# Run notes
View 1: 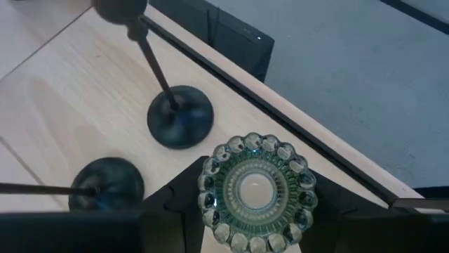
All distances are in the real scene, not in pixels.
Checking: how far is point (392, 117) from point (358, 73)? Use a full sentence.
The segment joining point (392, 117) and point (358, 73) has a length of 11.2 in.
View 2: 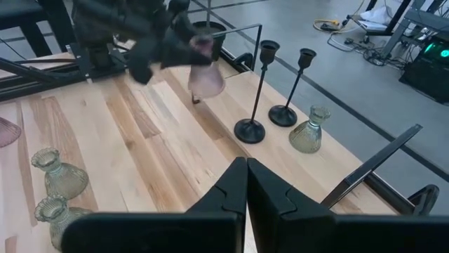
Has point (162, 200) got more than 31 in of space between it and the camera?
no
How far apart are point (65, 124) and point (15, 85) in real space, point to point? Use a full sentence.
From point (65, 124) to point (15, 85) it is 8.2 in.
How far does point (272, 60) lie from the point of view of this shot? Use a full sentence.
Along the camera's viewing axis, point (272, 60) is 14.5 in out.
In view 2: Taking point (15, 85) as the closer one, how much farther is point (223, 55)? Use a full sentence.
From the viewpoint, point (223, 55) is farther than point (15, 85) by approximately 7.8 in.
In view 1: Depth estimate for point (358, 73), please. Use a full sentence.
From where the picture was taken, point (358, 73) is about 48.9 in away.
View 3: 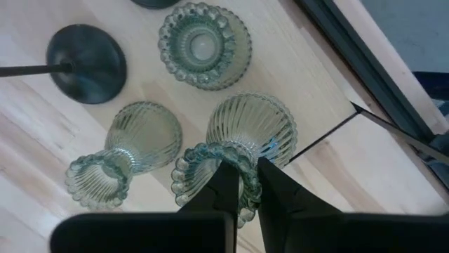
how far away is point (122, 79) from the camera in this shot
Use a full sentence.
Point (122, 79) sits 8.2 in from the camera.
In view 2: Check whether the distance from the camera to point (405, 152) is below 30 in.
no
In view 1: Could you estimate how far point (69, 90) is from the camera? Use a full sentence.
Looking through the camera, point (69, 90) is about 10.1 in away.
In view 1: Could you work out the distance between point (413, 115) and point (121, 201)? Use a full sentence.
A string stretched from point (413, 115) to point (121, 201) would measure 56.0 in.
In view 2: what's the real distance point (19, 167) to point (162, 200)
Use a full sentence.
Taking depth into account, point (19, 167) and point (162, 200) are 11.8 in apart.
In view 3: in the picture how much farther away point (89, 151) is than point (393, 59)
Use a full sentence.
The front-to-back separation from point (393, 59) back to point (89, 151) is 3.4 in.
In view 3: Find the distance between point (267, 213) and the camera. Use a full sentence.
The z-distance from the camera to point (267, 213) is 3.0 in.
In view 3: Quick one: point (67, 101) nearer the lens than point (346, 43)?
no
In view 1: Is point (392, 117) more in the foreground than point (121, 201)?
no
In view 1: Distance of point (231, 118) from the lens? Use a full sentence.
The distance from the camera to point (231, 118) is 9.4 in.
